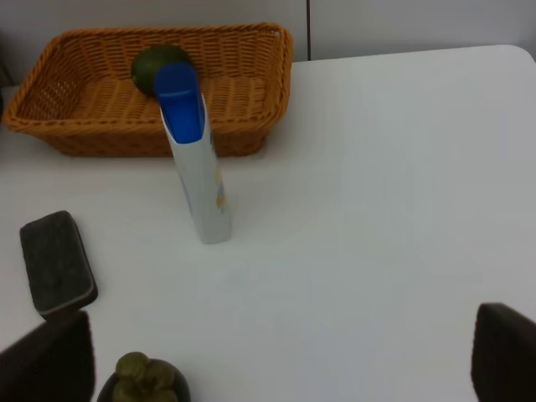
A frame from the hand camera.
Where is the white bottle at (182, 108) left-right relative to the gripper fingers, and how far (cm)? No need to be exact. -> left by 6 cm
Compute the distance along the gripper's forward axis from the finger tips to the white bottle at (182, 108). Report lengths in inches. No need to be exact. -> around 10 in
